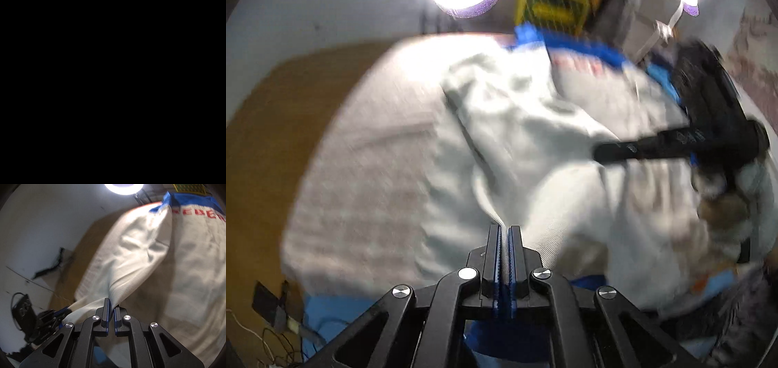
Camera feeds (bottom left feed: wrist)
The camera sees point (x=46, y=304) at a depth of 7 ft.
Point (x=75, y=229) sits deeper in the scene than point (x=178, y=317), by 6 ft.
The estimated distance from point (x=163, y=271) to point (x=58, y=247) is 8 ft.
